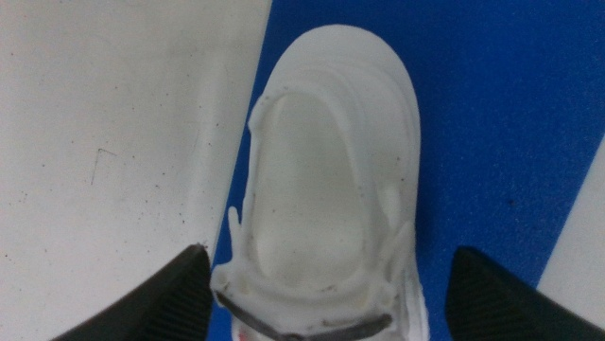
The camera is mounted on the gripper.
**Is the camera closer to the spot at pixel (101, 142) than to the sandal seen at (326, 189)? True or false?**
false

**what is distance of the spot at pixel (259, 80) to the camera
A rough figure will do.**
5 in

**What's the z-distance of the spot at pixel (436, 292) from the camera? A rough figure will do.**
5 in

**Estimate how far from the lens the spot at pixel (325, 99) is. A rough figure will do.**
5 in

